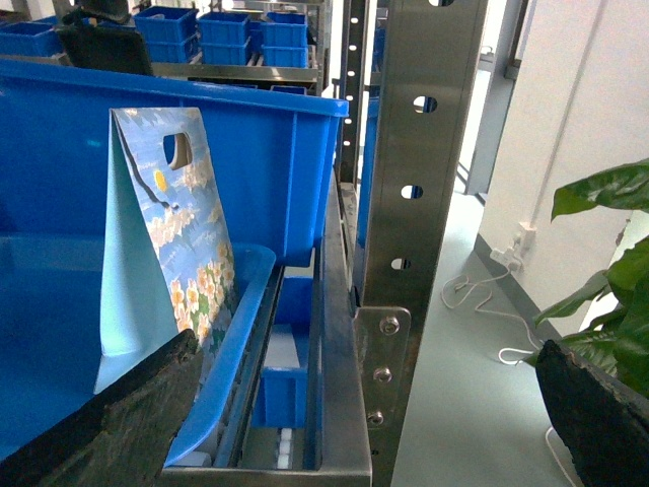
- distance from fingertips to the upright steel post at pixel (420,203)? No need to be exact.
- 15 centimetres
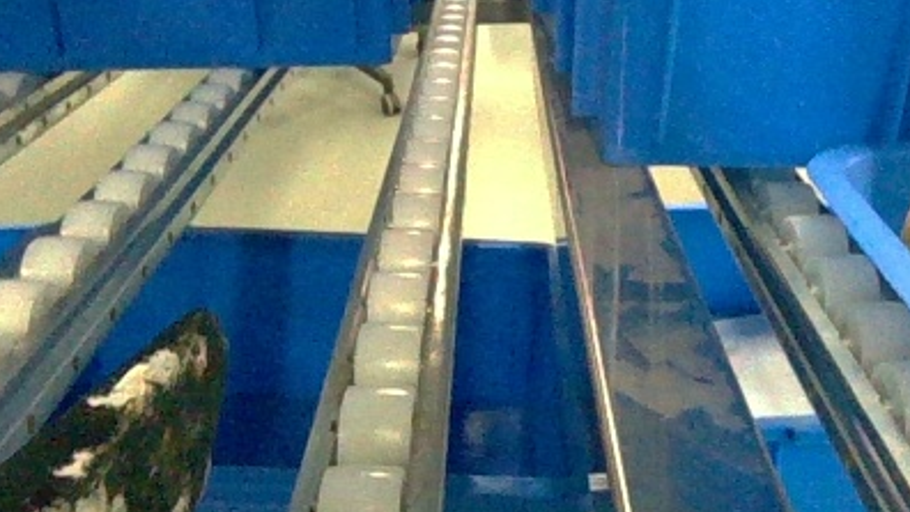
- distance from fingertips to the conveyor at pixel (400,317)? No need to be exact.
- 25 centimetres
